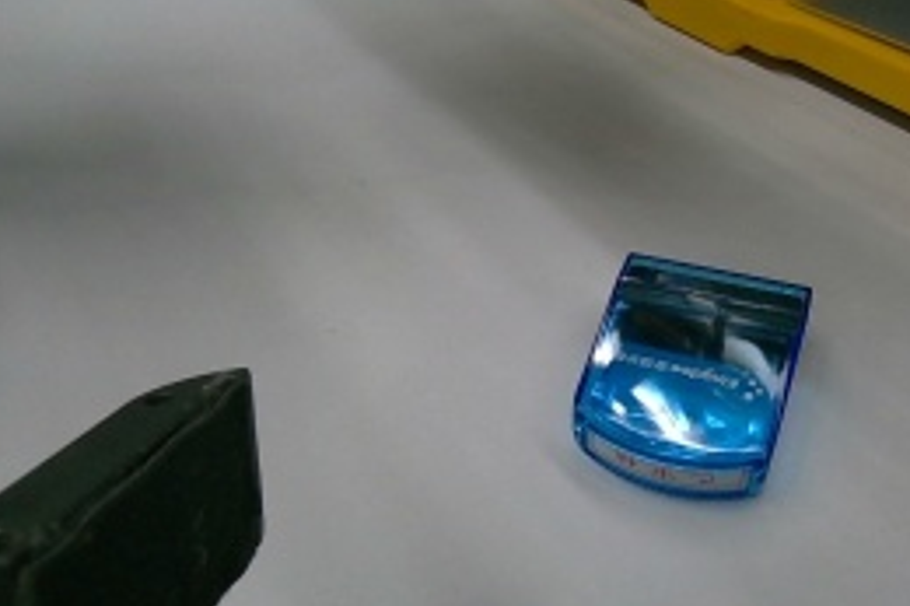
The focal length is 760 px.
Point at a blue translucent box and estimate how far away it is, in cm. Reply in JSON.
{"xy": [691, 369], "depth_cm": 18.1}
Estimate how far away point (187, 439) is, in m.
0.070
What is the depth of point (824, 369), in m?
0.203
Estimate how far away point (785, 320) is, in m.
0.188
